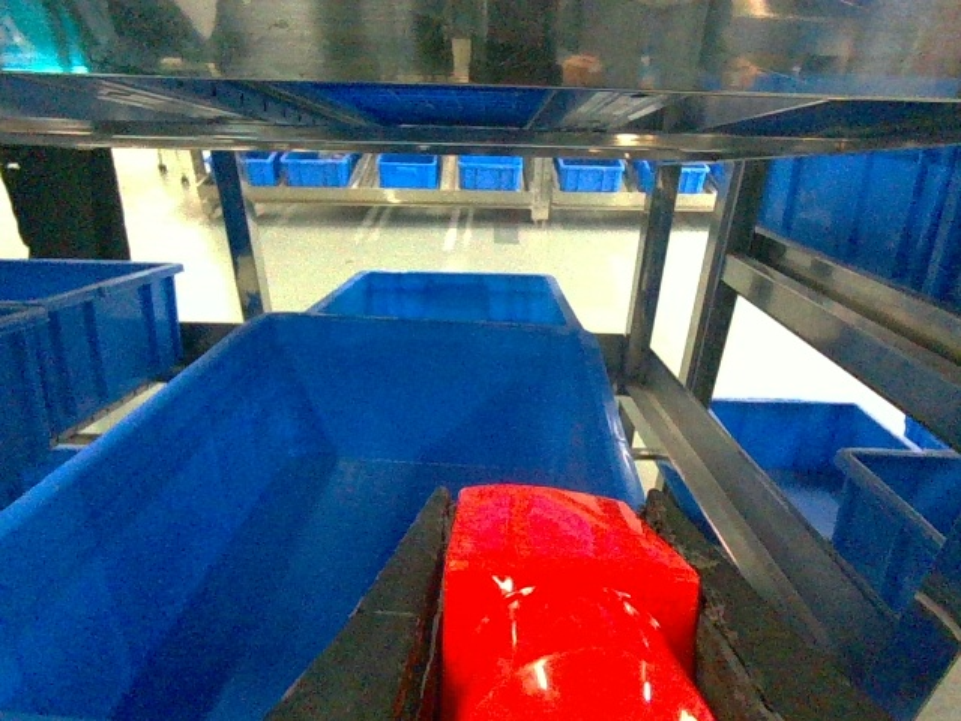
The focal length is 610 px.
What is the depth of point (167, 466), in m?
0.421
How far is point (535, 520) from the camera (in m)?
0.085
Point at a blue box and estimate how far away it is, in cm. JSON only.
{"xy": [325, 434], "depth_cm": 63.9}
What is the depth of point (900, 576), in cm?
62.7
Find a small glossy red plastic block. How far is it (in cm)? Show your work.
Pixel: (551, 571)
Edges: (445, 601), (697, 601)
Size in pixels = 697 - 445 = 252 px
Actual size ≈ 3.2 cm
Depth = focal length · actual size / size in pixels = 610 · 3.2 / 252 = 7.7 cm
